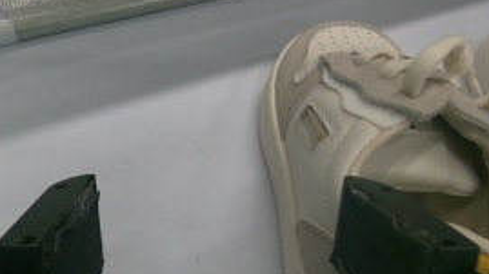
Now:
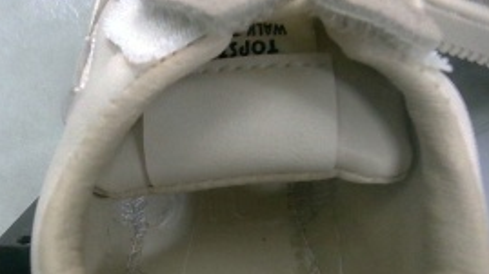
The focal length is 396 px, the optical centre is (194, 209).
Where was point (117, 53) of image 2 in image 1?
moved
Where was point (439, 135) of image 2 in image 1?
moved
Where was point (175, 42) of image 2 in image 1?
moved
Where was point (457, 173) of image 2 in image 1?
moved
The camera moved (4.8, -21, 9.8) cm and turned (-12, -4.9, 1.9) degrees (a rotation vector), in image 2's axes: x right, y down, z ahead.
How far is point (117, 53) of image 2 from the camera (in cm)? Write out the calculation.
Match in image 1: it moved, so can't triangulate
Depth ≈ 6.3 cm
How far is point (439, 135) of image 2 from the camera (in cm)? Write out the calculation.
Match in image 1: it moved, so can't triangulate
Depth ≈ 6.1 cm
